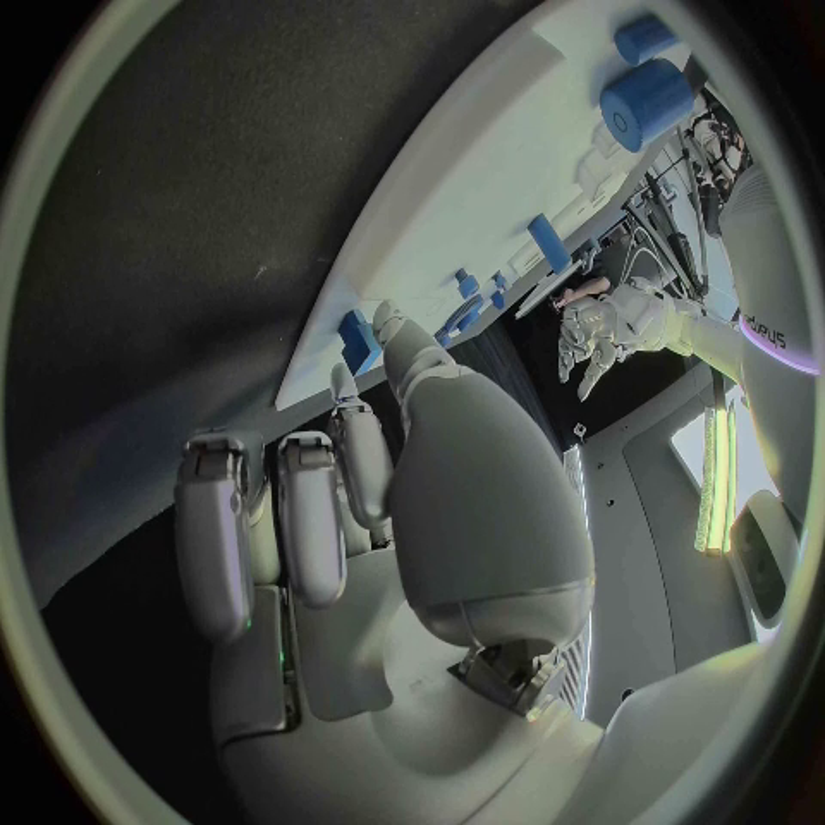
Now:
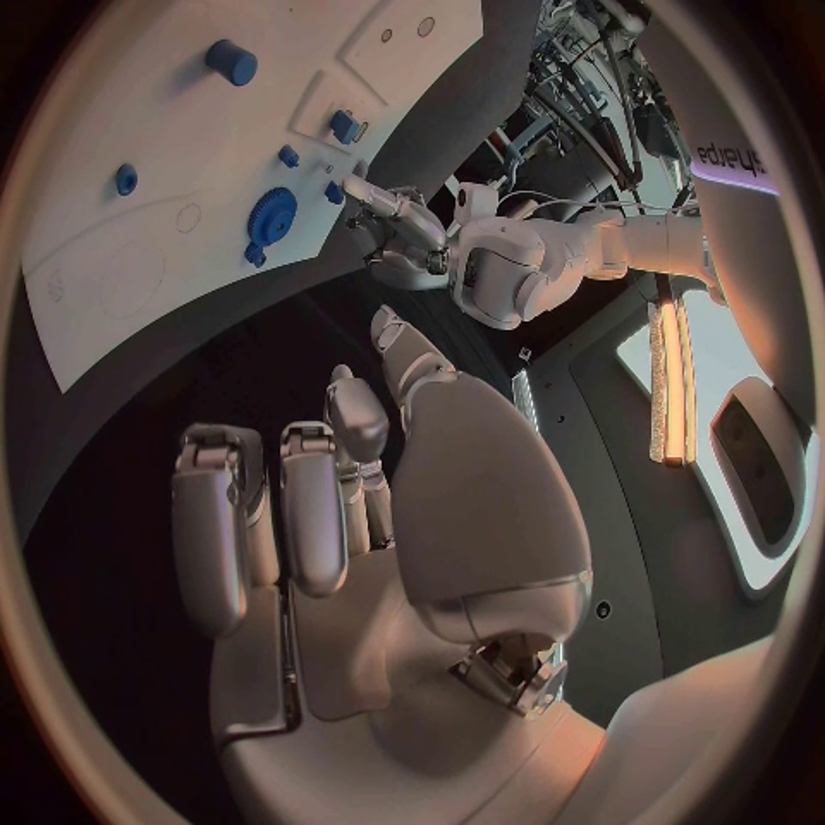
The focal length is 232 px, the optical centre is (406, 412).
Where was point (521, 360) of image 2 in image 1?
[575, 435]
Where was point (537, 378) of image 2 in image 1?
[589, 458]
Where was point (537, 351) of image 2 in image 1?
[592, 429]
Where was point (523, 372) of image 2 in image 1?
[576, 447]
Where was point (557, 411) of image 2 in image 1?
[607, 494]
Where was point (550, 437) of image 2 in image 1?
[598, 518]
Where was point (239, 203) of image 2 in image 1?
[459, 301]
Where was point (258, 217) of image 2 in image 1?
[464, 313]
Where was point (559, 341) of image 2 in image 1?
[614, 421]
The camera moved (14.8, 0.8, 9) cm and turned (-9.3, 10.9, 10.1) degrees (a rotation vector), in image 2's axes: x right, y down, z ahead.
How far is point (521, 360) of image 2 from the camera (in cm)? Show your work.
Same point in image 1: (575, 435)
Lens distortion: too large to triangulate
Depth ≈ 253.9 cm
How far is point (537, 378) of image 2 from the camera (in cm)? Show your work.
Same point in image 1: (589, 458)
Lens distortion: too large to triangulate
Depth ≈ 228.5 cm
